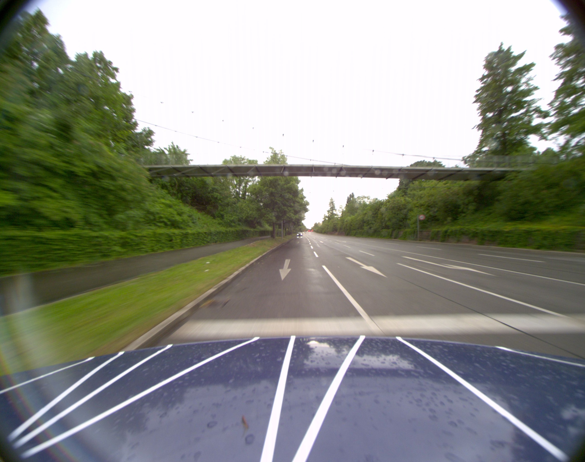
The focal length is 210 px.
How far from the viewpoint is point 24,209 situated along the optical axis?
7299 mm

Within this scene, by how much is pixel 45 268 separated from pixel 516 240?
24.0 m

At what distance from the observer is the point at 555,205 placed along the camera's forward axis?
13.2m

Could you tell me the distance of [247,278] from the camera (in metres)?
7.65

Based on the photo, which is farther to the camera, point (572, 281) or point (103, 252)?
point (103, 252)

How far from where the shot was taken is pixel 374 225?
123 ft

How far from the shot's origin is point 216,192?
92.7ft

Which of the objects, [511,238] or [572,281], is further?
[511,238]

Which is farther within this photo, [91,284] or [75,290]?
[91,284]

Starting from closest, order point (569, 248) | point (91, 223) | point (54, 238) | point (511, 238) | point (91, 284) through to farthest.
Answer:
point (91, 284), point (54, 238), point (91, 223), point (569, 248), point (511, 238)

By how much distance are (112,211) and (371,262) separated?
13535 mm

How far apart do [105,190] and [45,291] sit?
634 centimetres

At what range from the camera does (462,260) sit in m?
11.0

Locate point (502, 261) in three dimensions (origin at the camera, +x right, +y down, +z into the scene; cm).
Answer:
(1042, 142, 1024)

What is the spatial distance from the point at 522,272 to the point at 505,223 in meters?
11.4

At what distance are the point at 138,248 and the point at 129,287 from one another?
6310 millimetres

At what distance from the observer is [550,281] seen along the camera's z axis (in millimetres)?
6478

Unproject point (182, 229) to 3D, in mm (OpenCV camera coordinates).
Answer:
(-8650, -328, 16032)

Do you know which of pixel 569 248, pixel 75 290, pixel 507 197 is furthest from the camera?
pixel 507 197

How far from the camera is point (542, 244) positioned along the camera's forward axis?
39.4 feet

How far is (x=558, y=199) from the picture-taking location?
531 inches

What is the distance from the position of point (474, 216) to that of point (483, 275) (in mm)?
15387

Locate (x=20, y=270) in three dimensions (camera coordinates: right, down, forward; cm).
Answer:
(-832, 115, 627)
